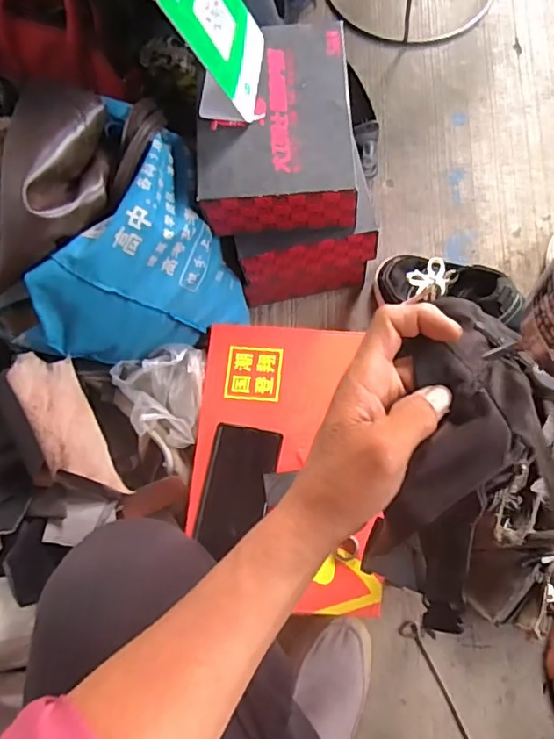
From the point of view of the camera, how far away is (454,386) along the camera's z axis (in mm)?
334

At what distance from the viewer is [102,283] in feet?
1.970

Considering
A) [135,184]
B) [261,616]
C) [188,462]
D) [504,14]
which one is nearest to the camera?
[261,616]

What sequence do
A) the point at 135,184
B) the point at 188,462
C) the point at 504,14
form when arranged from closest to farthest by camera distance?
the point at 135,184
the point at 188,462
the point at 504,14

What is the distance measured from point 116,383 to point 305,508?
0.414 meters

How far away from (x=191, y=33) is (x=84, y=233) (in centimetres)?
21.3

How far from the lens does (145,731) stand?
296 mm

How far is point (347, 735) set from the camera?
0.612 meters

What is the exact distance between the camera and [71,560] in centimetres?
40.1

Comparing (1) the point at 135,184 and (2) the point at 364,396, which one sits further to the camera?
(1) the point at 135,184

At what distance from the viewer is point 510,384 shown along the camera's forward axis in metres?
0.325

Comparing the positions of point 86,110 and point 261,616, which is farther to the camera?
point 86,110

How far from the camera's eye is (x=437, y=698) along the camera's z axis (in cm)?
66.6

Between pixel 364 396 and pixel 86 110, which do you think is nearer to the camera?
pixel 364 396

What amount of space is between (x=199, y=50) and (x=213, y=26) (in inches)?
1.49

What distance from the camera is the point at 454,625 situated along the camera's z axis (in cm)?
56.0

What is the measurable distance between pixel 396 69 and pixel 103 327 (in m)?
0.611

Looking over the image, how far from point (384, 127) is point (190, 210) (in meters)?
0.396

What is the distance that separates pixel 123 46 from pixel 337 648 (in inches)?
32.01

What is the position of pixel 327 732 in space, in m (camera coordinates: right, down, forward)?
(0.057, 0.398, 0.618)

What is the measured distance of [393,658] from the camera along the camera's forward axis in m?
0.681

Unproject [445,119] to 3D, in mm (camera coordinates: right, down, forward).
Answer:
(258, -379, 852)

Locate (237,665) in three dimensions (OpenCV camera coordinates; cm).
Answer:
(-2.0, 16.3, 31.6)
